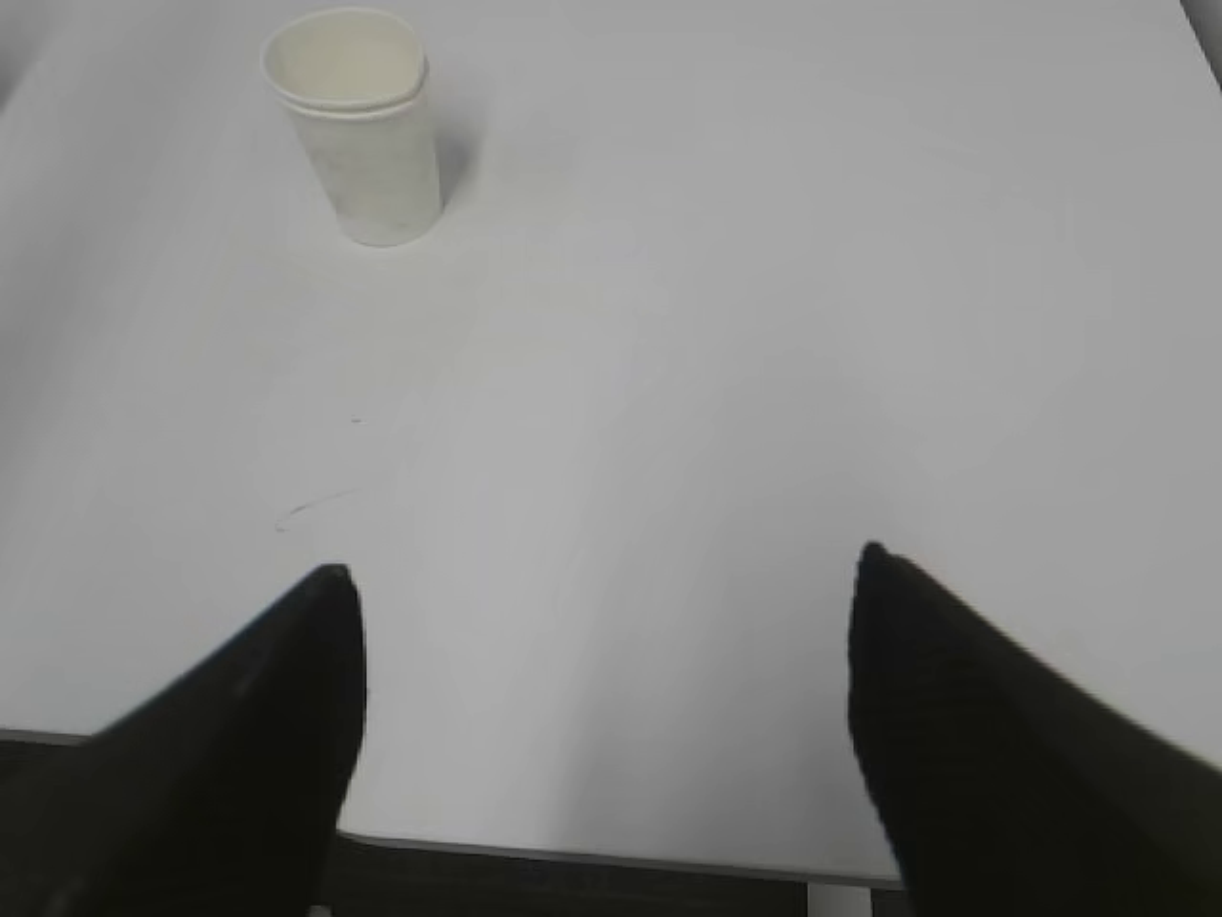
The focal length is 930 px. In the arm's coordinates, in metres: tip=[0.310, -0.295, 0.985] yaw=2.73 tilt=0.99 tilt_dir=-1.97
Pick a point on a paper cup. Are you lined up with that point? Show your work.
Paper cup: at (346, 67)
Where the gripper would land if lowered straight down: (613, 863)
Offset right in the picture: about -0.119 m
Offset up in the picture: about 0.339 m
Picture right, in the arm's axes = (cos(yaw), sin(yaw)) = (cos(2.73), sin(2.73)) = (-0.916, 0.400)
Picture up, in the arm's axes = (-sin(yaw), cos(yaw)) = (-0.400, -0.916)
Move = offset right * picture right + offset up * picture up = -0.119 * (-0.916, 0.400) + 0.339 * (-0.400, -0.916) = (-0.027, -0.358) m
Target = tip + move = (0.310, -0.295) + (-0.027, -0.358) = (0.283, -0.653) m
Distance to move = sqrt((-0.027)^2 + (-0.358)^2) = 0.359 m
Lined up (within 0.02 m)? 0.359 >= 0.02, so no
